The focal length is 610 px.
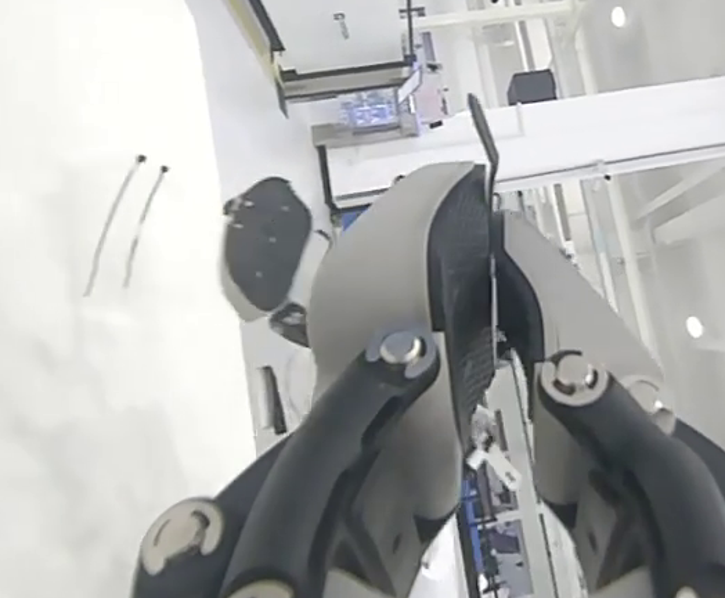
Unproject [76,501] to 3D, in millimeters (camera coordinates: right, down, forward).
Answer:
(-159, 109, 435)

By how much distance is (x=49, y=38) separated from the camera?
1.444 ft

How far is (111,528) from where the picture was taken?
18.56 inches

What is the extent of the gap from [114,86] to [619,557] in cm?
56.5

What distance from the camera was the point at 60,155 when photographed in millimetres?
452

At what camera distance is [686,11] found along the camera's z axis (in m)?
3.321

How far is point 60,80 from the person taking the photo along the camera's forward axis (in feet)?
1.498

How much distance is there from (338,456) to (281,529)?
0.42 inches

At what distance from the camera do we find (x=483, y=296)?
0.373ft

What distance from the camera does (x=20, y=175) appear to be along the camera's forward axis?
15.89 inches

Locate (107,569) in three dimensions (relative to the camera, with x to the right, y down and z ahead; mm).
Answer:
(-148, 156, 464)

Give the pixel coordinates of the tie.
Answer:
(480, 129)

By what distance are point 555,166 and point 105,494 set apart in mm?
2690

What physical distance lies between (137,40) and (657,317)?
478.2 cm

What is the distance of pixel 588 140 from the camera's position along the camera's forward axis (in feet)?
8.980
